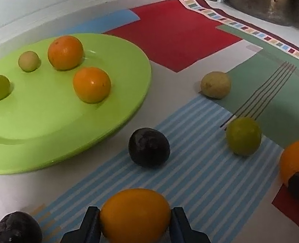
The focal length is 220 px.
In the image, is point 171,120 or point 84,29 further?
point 84,29

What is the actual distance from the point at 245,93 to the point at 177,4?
28.6 cm

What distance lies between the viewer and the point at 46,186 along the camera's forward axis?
13.8cm

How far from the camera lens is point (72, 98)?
19.9cm

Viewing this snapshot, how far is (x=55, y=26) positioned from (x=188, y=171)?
27.7 cm

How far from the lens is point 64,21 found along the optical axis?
0.293m

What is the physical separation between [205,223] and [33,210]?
4.40 inches

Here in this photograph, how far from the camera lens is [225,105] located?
0.660ft

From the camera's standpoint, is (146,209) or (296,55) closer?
(146,209)

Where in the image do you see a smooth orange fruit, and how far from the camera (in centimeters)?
[135,219], 9.7 centimeters

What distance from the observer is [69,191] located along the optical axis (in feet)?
0.446

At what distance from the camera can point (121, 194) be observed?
0.350ft

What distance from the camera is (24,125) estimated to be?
0.175 meters

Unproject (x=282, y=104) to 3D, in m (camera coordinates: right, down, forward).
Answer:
(0.142, -0.023, 0.209)

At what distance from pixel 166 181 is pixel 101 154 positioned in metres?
0.052

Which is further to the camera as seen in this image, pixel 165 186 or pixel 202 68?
pixel 202 68

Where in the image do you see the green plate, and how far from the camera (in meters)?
(21, 135), 0.166 meters

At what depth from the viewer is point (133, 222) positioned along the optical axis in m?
0.096

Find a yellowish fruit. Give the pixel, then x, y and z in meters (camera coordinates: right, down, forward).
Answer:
(216, 85), at (0.060, -0.034, 0.193)

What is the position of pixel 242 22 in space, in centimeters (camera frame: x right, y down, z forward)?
(19.0, -20.9, 39.8)
